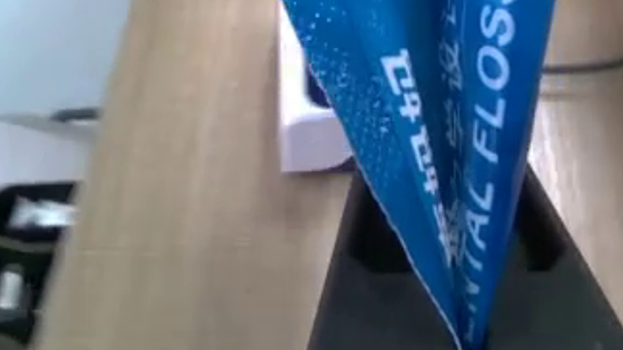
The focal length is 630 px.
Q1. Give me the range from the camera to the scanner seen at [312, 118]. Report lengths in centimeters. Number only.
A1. 25

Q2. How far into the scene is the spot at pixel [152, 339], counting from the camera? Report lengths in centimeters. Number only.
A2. 24

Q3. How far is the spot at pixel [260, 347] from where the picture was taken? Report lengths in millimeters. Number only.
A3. 239

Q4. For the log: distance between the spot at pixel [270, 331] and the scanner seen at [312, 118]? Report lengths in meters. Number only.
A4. 0.08

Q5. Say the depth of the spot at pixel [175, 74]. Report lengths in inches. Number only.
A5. 12

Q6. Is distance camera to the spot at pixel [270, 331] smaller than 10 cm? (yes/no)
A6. no

